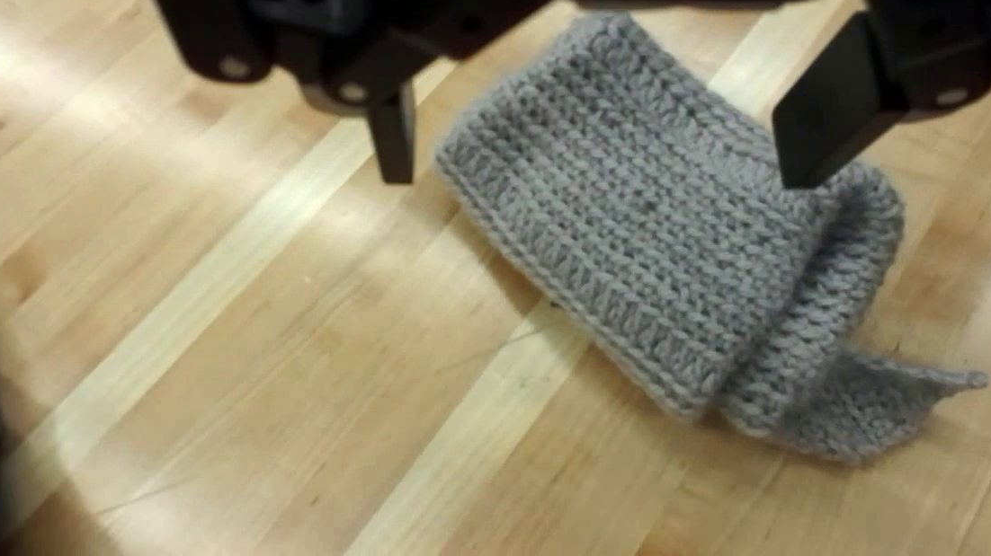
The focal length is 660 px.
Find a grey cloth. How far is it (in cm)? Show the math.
Position in the image: (647, 214)
Endpoints: (535, 61), (916, 431)
Size in the image = sqrt((916 - 535)**2 + (431 - 61)**2) = 531 px
True size ~ 17.3 cm
Depth = focal length * true size / size in the image = 660 * 17.3 / 531 = 21.5 cm
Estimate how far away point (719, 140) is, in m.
0.229
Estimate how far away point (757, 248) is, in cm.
20.9
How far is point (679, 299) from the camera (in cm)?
20.7
